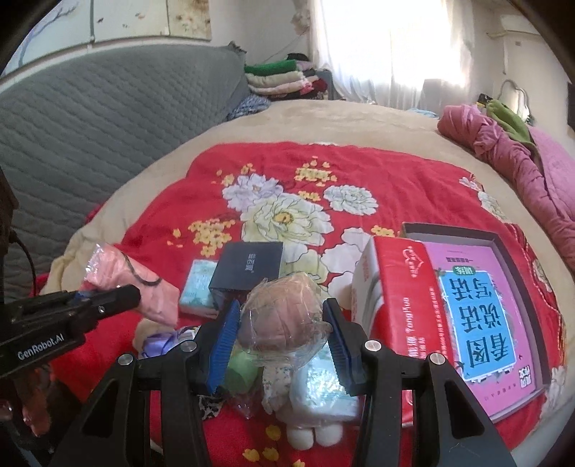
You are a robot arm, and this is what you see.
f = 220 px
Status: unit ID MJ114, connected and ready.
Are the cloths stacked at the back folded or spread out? They are folded in a stack.
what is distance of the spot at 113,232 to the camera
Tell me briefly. It's roughly 15.6 inches from the lens.
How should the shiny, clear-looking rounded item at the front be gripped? Gently, with light, even pressure.
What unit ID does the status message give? MJ114
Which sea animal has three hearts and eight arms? An octopus.
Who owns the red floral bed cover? Can't tell from a photo.
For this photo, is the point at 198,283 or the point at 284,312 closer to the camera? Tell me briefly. The closer one is the point at 284,312.
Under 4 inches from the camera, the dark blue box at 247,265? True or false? false
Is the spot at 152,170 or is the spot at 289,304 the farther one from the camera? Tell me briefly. The spot at 152,170 is the more distant one.
